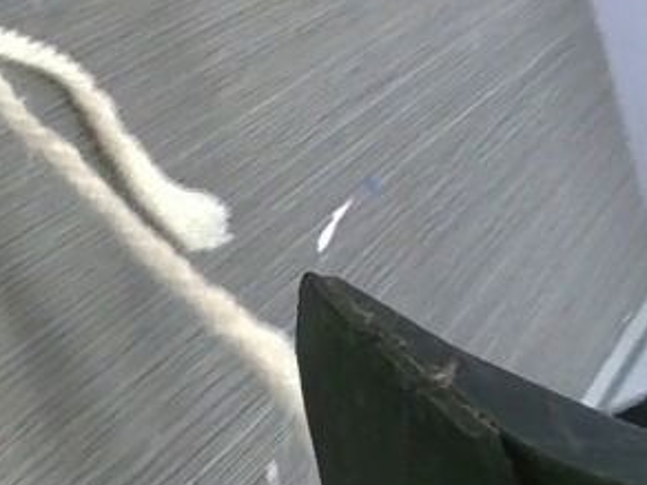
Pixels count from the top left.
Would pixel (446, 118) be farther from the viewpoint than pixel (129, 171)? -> yes
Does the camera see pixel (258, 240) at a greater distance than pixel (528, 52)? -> no
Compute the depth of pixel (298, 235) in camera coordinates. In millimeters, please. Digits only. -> 331
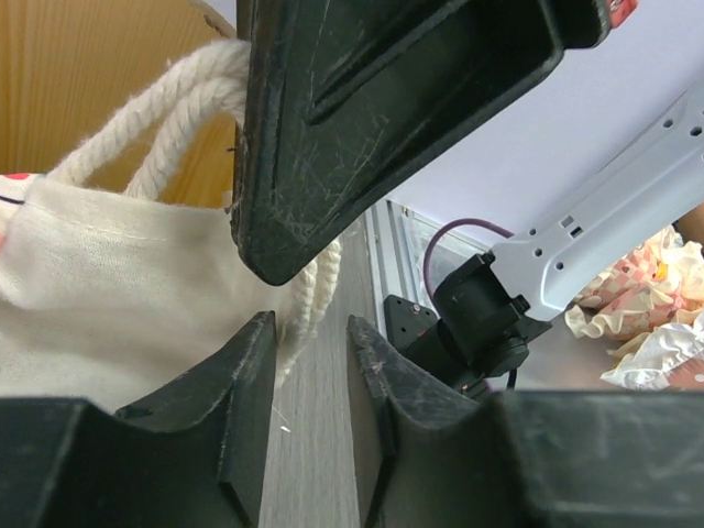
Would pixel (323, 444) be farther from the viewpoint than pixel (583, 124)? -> no
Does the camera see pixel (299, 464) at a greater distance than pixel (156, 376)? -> yes
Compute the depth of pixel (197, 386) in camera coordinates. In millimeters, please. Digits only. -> 85
